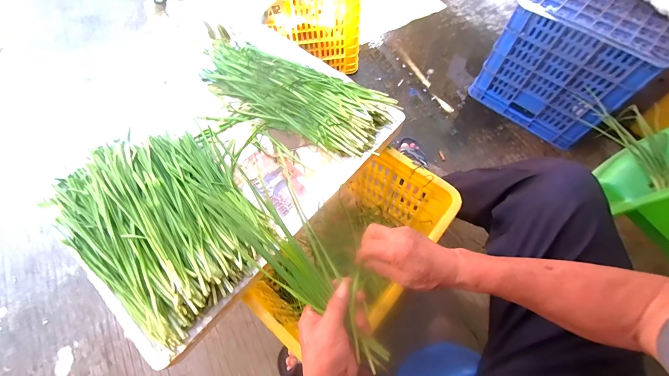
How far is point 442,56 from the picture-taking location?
135.2 cm

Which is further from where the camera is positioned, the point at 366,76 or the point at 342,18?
the point at 366,76

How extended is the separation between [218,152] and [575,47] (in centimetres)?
95.2

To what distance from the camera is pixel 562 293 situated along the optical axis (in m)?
0.34

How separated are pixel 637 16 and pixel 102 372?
1.66m

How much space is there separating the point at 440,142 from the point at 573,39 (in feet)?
1.40

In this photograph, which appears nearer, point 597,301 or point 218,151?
point 597,301

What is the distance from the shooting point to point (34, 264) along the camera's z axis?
0.87 meters

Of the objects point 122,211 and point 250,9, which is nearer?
point 122,211

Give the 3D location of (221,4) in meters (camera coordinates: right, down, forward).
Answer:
(-0.474, -0.768, 1.210)

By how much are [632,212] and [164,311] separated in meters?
0.85

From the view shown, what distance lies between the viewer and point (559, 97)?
889 millimetres

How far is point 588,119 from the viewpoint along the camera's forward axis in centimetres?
74.8

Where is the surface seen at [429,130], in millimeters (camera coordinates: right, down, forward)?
(337, -203, 1028)

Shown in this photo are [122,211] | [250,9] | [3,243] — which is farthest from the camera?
[250,9]

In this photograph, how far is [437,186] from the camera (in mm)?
572

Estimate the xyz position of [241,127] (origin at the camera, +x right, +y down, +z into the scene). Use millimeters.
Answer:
(-196, -128, 608)

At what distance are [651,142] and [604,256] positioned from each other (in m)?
0.39

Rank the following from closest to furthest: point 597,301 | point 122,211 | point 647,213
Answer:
point 597,301 < point 122,211 < point 647,213

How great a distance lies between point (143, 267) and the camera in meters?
0.41

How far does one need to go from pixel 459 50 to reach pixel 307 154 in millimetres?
1093

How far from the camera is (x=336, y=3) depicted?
94.7cm

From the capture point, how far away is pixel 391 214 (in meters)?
0.84
